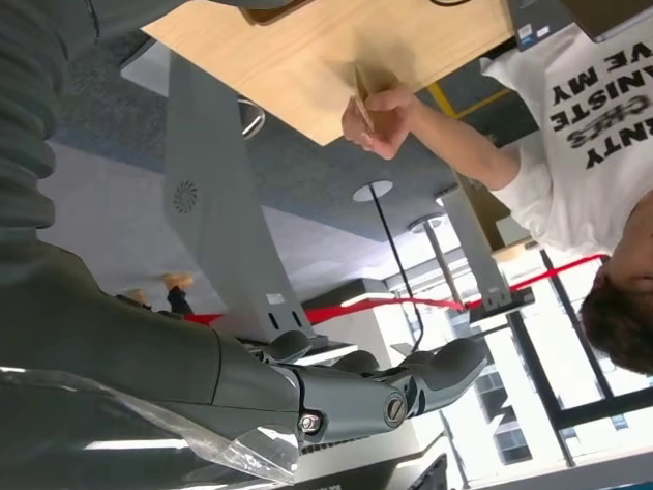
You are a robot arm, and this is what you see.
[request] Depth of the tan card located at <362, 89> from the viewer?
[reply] around 60.5 centimeters
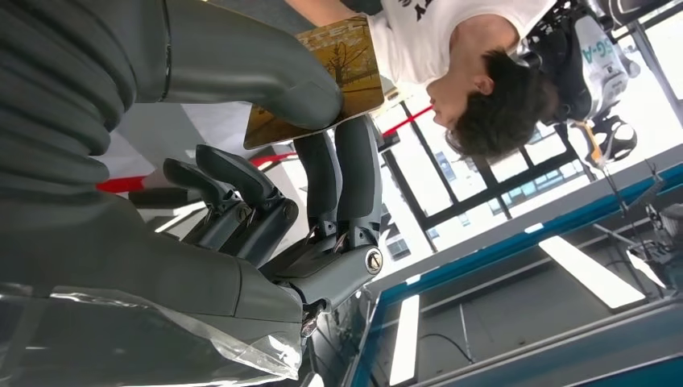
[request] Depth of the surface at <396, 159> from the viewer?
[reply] around 513.9 centimeters
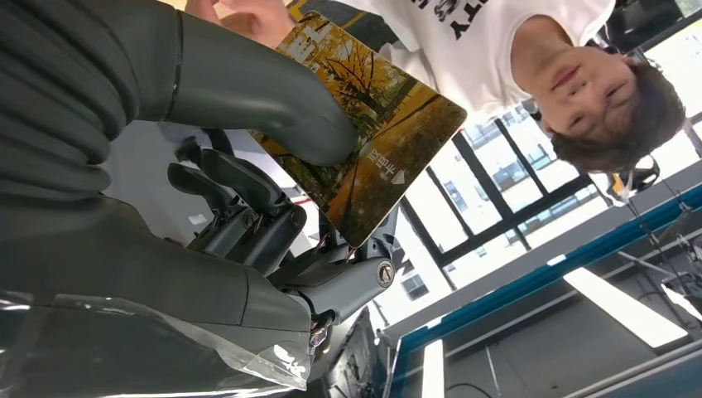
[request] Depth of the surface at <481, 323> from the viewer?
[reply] around 385.3 centimeters
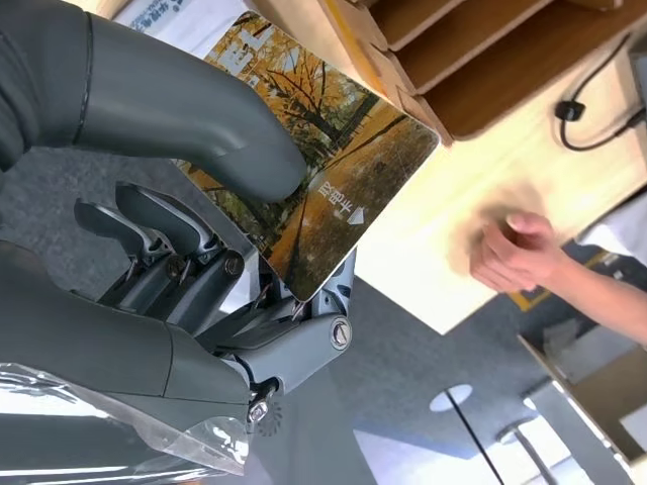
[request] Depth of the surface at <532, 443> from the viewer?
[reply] around 361.2 centimeters
